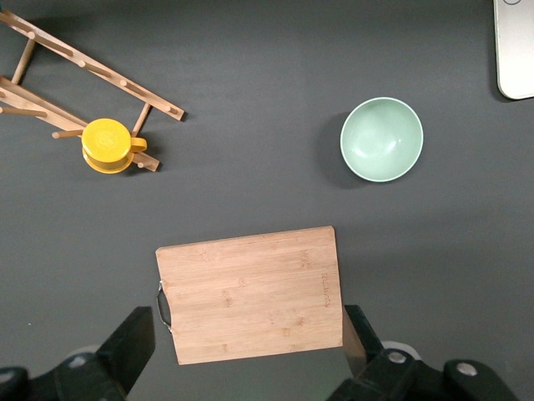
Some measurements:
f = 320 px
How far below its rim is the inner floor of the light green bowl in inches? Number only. 1.4
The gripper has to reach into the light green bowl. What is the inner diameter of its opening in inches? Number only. 4.9
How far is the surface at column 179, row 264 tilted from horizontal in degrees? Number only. 0
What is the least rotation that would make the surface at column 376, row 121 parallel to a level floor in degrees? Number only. 21
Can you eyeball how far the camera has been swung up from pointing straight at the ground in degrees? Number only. 9
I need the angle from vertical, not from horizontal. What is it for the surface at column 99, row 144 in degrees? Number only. 63
